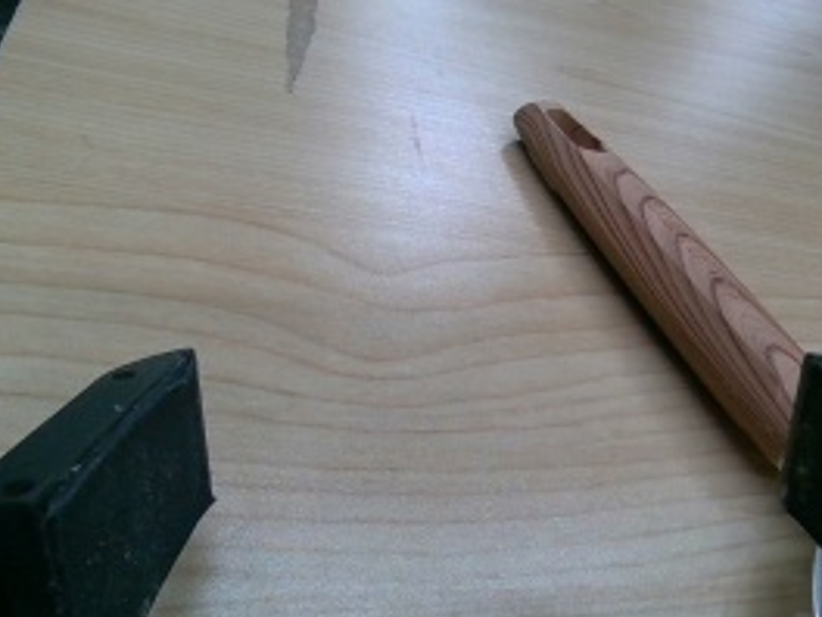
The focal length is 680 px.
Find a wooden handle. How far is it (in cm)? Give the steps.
Pixel: (739, 350)
Edges: (637, 296), (702, 243)
Size in pixels = sqrt((702 - 637)^2 + (296 - 243)^2) = 84 px
True size ≈ 1.9 cm
Distance = focal length * true size / size in pixels = 680 * 1.9 / 84 = 15.4 cm
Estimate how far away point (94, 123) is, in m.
0.158
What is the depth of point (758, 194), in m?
0.215
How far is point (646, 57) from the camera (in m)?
0.253
